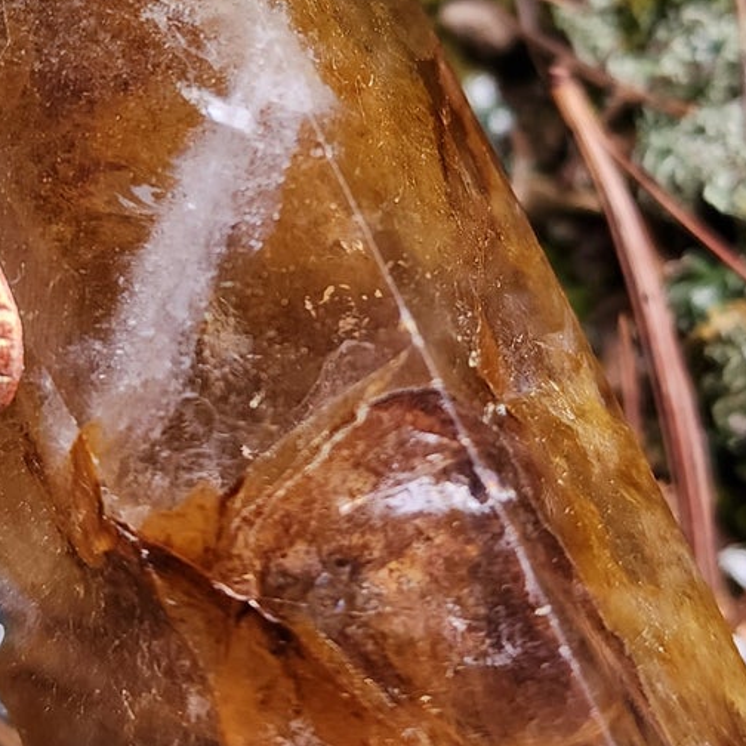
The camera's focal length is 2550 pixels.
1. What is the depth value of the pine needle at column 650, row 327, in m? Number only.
0.12
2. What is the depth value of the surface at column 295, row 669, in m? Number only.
0.09
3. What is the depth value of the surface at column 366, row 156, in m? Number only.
0.10
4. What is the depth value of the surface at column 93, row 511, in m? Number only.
0.10
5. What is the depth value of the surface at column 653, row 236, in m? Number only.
0.13
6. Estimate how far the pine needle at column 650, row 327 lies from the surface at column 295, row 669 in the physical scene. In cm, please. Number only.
4
